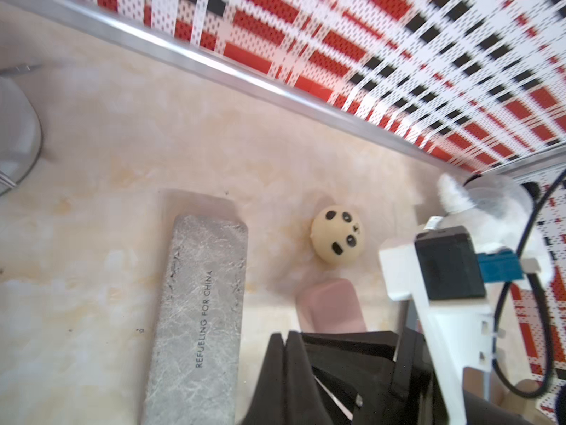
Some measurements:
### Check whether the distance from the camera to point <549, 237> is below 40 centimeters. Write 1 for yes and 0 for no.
0

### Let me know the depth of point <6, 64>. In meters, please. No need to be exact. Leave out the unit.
0.19

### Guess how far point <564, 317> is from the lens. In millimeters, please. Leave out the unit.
509

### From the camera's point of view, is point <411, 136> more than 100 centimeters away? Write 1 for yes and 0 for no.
0

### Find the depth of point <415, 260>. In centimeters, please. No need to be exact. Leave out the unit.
12

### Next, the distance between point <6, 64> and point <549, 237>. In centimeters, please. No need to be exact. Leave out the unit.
92

